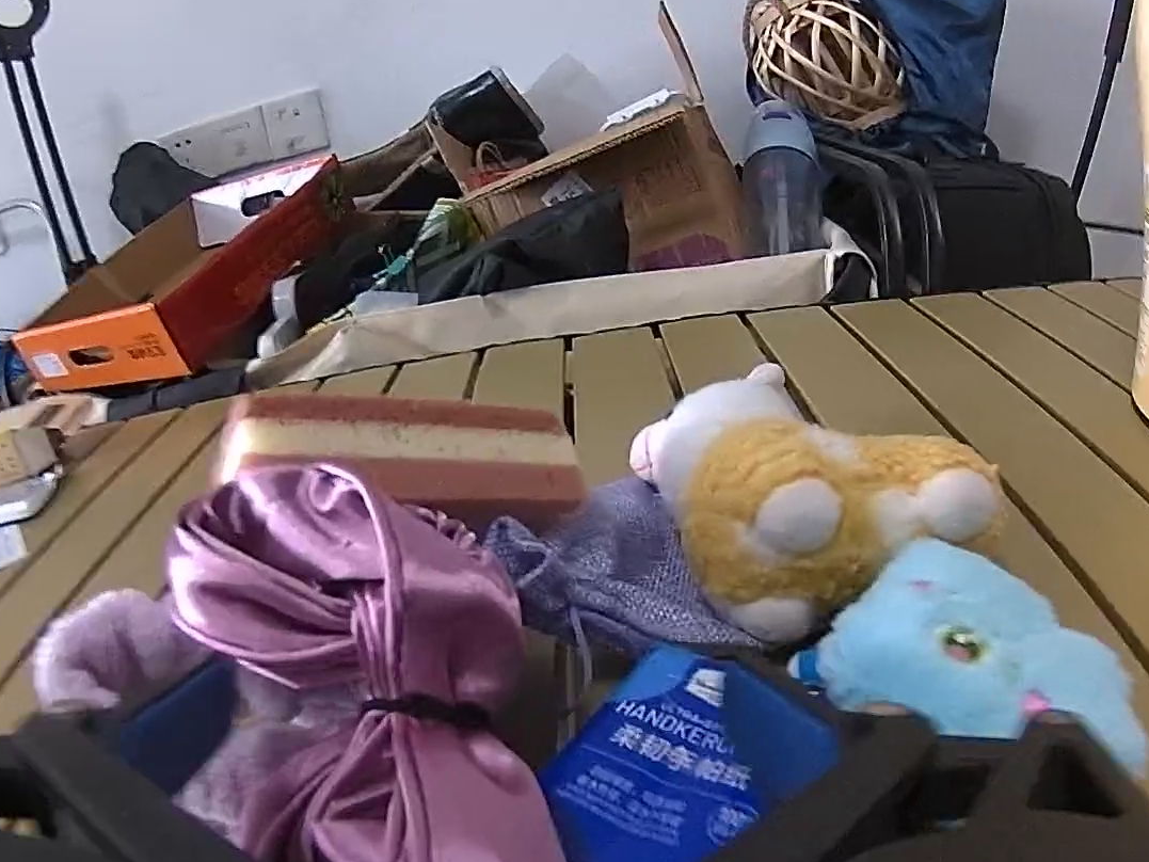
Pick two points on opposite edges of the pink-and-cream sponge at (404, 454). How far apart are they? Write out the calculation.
Actual size ≈ 10.3 cm
Endpoints: (220, 433), (584, 476)
Apparent size = √((584 − 220)² + (476 − 433)²) = 367 px
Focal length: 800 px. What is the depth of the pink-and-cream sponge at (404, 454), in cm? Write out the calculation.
Distance from the camera = focal length × actual size / apparent size = 800 × 10.3 / 367 = 22.5 cm
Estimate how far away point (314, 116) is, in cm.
102.3
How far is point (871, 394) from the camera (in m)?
0.37
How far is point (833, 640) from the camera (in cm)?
17.1
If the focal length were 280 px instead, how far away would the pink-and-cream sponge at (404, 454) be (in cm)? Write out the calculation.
Distance from the camera = focal length × actual size / apparent size = 280 × 10.3 / 367 = 7.9 cm
